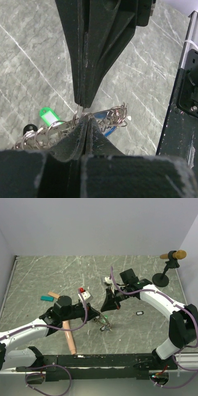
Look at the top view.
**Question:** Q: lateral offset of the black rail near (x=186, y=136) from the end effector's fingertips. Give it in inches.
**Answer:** 7.5 inches to the right

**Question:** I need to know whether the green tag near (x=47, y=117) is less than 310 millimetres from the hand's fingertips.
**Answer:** yes

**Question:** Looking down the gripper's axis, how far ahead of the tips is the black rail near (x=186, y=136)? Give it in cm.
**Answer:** 9.3 centimetres

